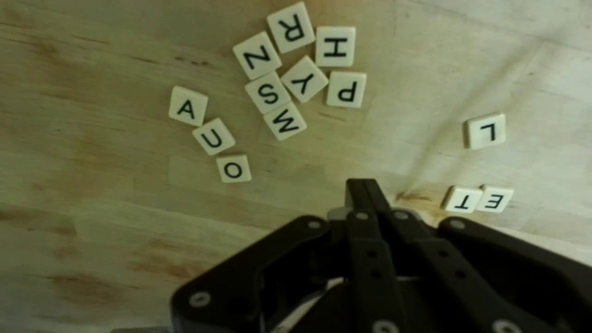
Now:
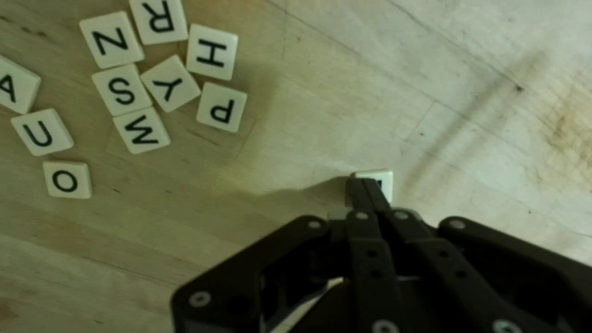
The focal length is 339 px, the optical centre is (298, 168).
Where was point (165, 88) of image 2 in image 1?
[301, 83]
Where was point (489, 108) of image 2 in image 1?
out of view
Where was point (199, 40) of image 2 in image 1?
[324, 39]
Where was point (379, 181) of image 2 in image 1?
[491, 125]
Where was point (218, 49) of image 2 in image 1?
[340, 42]
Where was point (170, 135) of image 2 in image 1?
[306, 120]
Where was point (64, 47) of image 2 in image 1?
[221, 69]
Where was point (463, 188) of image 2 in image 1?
[578, 115]
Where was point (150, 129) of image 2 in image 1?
[291, 119]
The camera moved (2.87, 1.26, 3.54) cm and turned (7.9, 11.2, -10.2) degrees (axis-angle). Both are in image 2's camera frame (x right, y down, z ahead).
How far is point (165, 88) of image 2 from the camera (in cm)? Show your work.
Same point in image 1: (301, 83)
Lens distortion: small
Without the rotation = (301, 83) rotated by (-7.9, -11.2, 10.2) degrees = (246, 126)
Shift in x = 246 - 165 = 81 px
Pixels from centre = 246 - 298 = -52 px
Depth = (focal length · move right - pixels from centre · move ahead) / shift = (339 · 2.87 - (-52) · 3.54) / 81 = (972.93 - (-184.08)) / 81 = 1157.01 / 81 = 14.3 cm
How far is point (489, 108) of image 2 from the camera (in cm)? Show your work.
Same point in image 1: out of view, so can't triangulate
Estimated depth ≈ 16.1 cm
